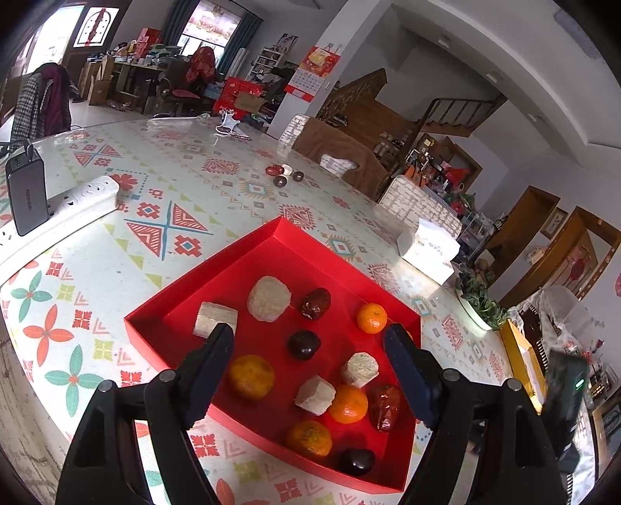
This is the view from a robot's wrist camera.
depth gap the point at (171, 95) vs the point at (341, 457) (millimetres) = 1953
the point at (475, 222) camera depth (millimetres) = 3282
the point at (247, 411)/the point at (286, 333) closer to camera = point at (247, 411)
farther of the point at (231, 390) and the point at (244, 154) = point at (244, 154)
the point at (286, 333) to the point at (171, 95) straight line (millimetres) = 3349
